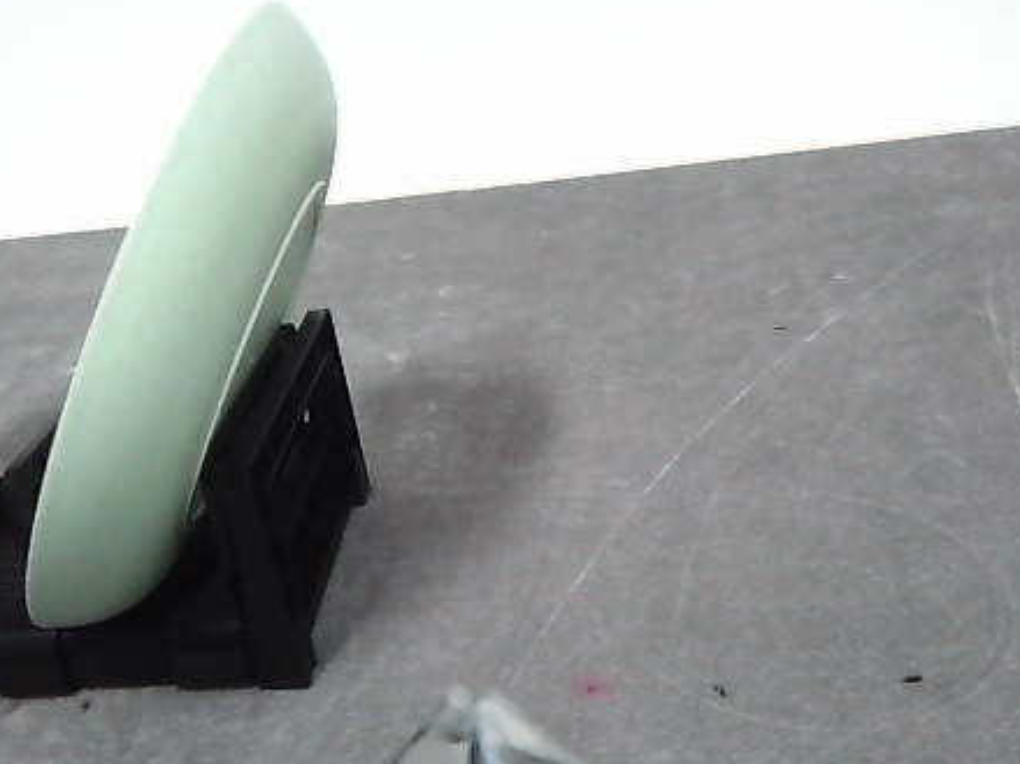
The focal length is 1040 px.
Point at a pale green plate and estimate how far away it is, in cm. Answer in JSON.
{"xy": [203, 284], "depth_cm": 24.6}
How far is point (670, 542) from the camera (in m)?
0.36
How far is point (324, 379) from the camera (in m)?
0.37
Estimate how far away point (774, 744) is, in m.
0.28
